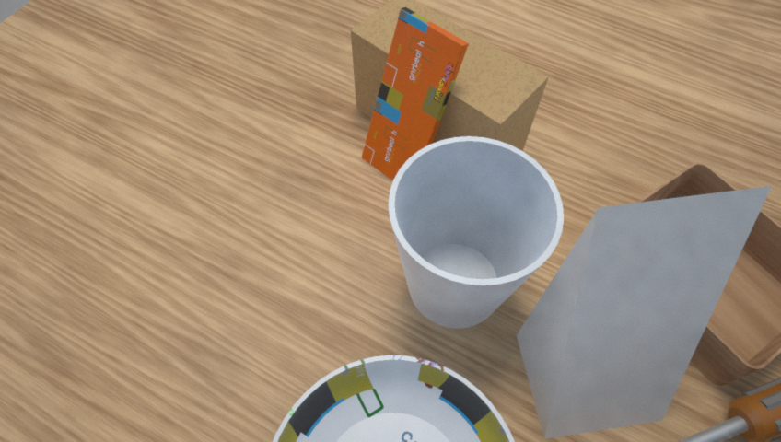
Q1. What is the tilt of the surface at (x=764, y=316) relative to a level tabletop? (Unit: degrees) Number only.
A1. 0

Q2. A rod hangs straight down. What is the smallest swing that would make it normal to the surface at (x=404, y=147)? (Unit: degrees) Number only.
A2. 69

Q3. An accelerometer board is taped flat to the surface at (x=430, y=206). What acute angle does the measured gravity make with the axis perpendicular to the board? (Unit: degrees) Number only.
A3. 82

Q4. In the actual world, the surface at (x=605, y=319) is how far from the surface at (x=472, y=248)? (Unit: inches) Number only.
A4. 4.8

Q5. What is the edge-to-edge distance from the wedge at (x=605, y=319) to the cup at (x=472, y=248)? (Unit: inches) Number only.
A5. 0.3

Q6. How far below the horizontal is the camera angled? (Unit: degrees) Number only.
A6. 60

